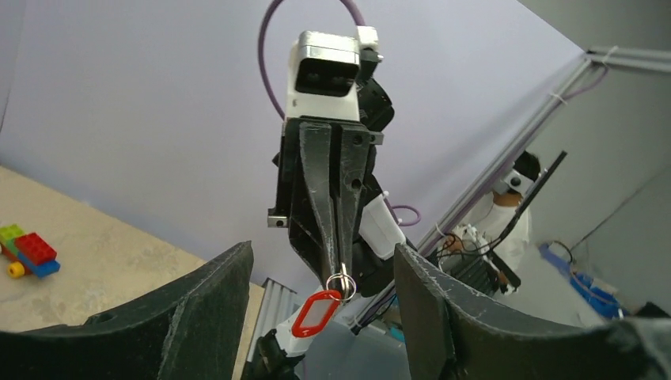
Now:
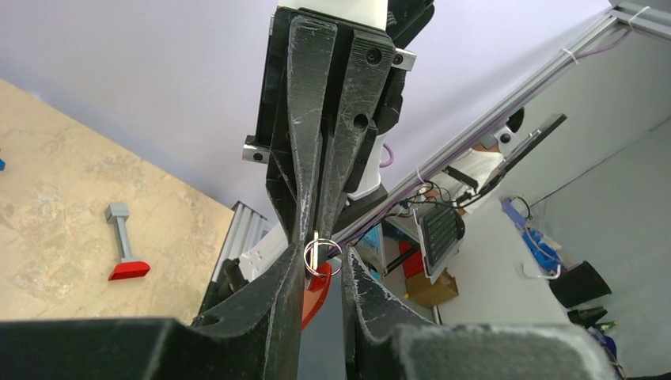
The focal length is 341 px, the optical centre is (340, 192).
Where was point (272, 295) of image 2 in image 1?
on the gripper
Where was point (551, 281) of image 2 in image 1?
hidden
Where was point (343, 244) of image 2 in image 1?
[375, 309]
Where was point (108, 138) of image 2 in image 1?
[146, 232]
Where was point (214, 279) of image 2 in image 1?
[249, 359]
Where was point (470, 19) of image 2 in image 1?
[457, 82]
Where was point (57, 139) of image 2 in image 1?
[103, 239]
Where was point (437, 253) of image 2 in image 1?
hidden
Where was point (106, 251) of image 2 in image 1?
hidden
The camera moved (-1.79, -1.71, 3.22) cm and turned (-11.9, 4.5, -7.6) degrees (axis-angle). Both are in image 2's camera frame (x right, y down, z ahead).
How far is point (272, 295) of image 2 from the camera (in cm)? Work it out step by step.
In image 1: it moves with the camera, so can't triangulate
Estimated depth: about 8.8 cm
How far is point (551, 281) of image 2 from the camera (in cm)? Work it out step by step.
In image 1: hidden, so can't triangulate
Estimated depth: about 242.4 cm
